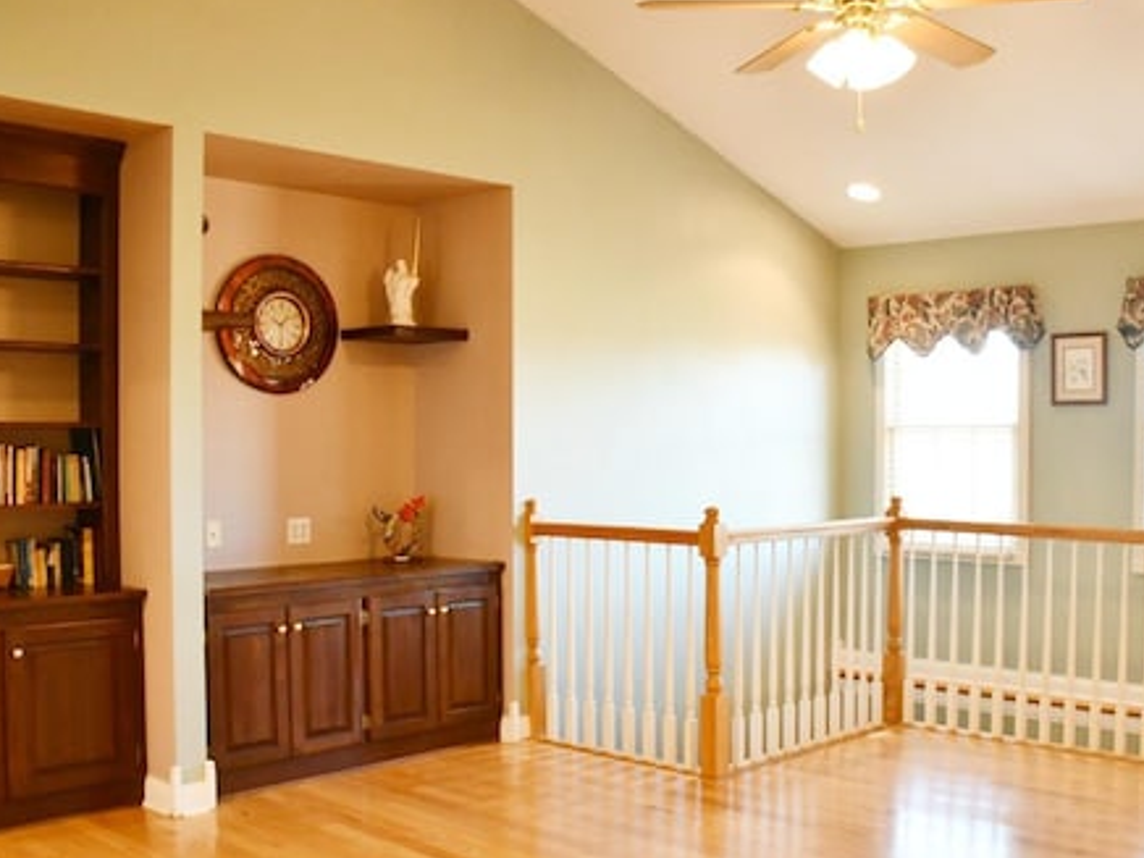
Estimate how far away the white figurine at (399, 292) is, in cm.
596.9
